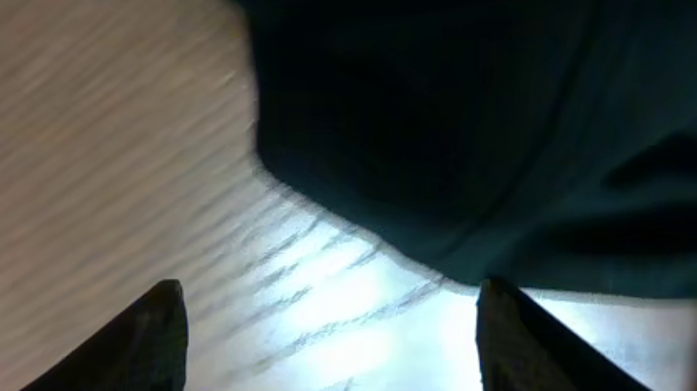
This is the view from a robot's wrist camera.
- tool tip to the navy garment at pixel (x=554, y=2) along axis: 50 millimetres
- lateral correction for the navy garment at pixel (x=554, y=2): right
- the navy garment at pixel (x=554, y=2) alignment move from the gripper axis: right 51 millimetres / up 45 millimetres
